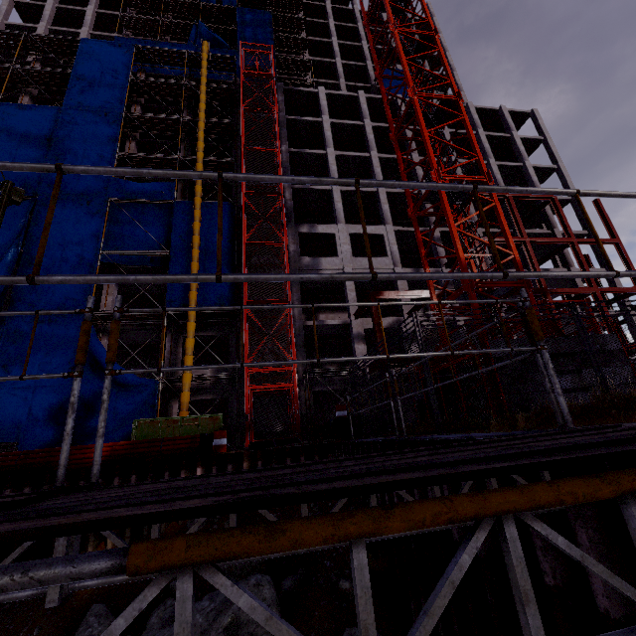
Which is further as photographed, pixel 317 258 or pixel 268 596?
pixel 317 258

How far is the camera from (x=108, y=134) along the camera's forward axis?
22516mm

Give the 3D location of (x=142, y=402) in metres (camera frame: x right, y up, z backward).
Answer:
(-9.14, -4.43, -16.58)

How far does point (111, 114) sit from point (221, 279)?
99.3 ft

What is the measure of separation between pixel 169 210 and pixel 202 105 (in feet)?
30.7

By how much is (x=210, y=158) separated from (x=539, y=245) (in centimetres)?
3068

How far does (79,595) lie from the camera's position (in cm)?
842

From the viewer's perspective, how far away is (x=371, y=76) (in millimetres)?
39062

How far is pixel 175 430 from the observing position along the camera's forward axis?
45.9ft

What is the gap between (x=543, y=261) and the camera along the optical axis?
83.6 feet

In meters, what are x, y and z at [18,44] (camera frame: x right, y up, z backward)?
(-24.14, 22.06, -25.62)

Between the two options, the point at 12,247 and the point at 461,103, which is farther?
the point at 12,247

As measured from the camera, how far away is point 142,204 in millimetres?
21391

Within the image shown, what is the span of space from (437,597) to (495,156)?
144 ft

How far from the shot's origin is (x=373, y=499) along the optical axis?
233 cm

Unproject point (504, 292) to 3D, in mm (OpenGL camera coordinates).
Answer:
(7434, 1011, -12688)

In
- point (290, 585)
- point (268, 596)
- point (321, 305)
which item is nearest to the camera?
point (321, 305)

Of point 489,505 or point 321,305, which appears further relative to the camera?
point 321,305

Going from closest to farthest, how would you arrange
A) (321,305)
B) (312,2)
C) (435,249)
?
(321,305) < (435,249) < (312,2)

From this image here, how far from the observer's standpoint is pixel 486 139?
31766 millimetres

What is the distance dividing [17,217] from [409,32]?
24.8 metres

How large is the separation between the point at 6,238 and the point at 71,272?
4.11 metres

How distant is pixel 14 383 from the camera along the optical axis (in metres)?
16.0
